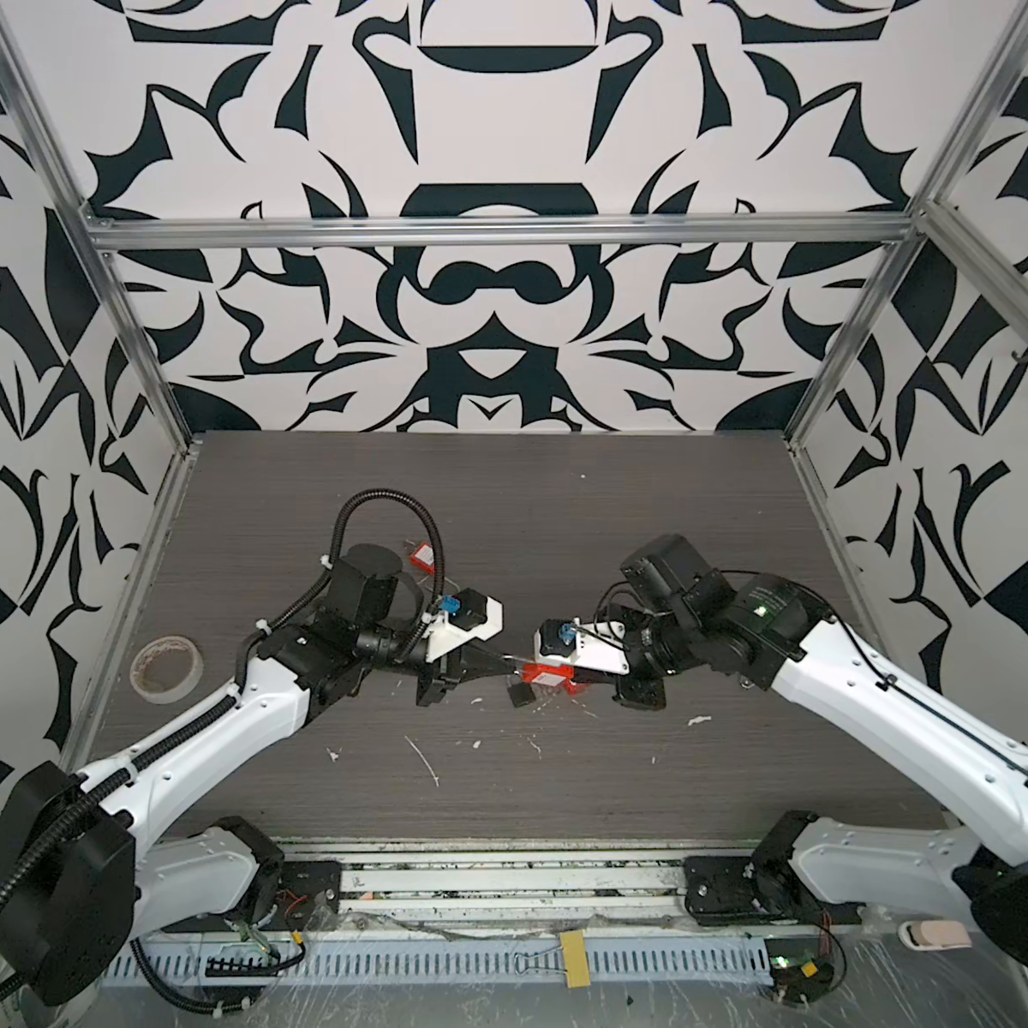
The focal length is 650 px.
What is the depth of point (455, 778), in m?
0.847
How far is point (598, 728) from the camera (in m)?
0.890
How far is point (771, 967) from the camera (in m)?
0.717
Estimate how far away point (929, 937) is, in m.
0.699
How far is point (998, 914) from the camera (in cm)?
43.7
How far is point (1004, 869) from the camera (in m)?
0.453
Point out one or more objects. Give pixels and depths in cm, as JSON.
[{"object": "yellow tape piece", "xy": [577, 971], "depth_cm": 69.8}, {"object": "pink object on rail", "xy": [944, 933], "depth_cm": 70.5}, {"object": "tape roll", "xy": [164, 671], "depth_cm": 93.2}, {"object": "aluminium cage frame", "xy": [913, 224], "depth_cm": 93.9}, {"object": "aluminium base rail", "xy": [320, 920], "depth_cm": 73.1}]
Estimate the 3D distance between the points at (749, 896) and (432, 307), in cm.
93.5
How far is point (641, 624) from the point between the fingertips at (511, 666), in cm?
15.4
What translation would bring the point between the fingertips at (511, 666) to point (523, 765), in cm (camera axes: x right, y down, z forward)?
2.6, 16.6, 14.0
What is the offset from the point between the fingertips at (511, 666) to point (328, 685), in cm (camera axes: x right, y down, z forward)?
-17.6, -1.6, -13.1
